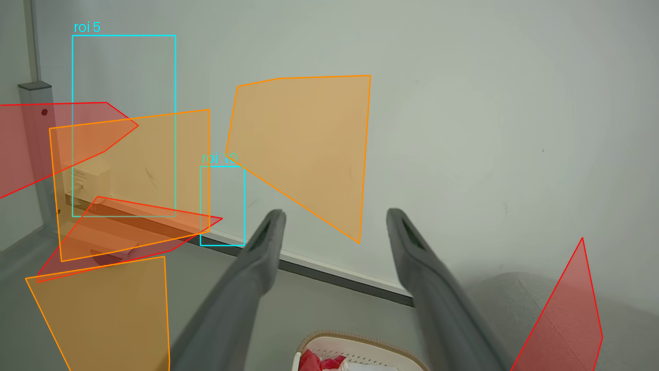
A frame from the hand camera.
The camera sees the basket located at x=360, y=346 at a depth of 504 mm.
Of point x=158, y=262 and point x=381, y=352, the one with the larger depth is point x=158, y=262.
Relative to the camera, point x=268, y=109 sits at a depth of 545 mm.
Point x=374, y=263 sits 754 mm from the camera.
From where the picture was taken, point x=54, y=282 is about 493 mm away.
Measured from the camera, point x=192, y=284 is 615 mm away.
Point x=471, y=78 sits 512 mm from the camera.
